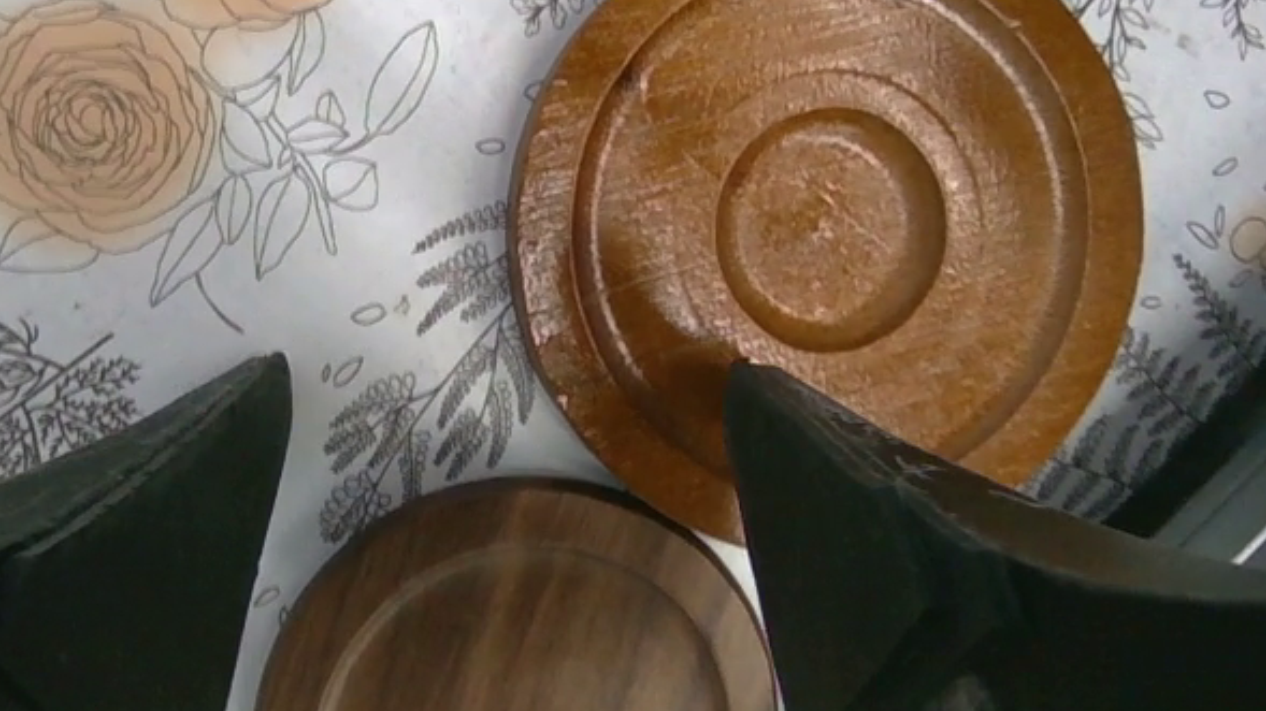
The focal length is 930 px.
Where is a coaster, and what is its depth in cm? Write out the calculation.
Location: (828, 190)
Edge pixels: (515, 271), (1133, 147)
Size in pixels = sqrt((1133 - 515)^2 + (271 - 147)^2) = 630 px
Actual size ≈ 10.8 cm
Depth = focal length * actual size / size in pixels = 930 * 10.8 / 630 = 15.9 cm
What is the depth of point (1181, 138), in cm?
17.1
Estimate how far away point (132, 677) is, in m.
0.088
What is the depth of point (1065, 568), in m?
0.066
